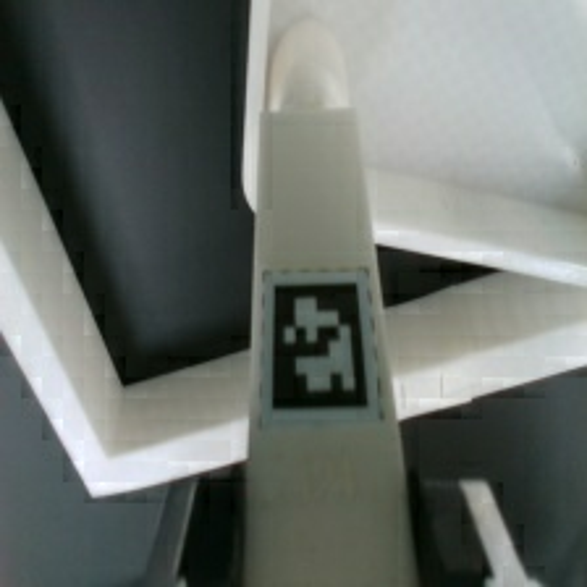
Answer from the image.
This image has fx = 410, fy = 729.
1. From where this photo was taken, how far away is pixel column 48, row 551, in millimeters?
about 331 mm
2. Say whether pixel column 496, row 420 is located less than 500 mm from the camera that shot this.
yes
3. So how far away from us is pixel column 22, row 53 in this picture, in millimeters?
about 176 mm
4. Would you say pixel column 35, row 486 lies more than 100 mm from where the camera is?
yes
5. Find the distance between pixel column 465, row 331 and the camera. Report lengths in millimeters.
about 221 mm
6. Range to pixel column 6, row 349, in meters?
about 0.242 m
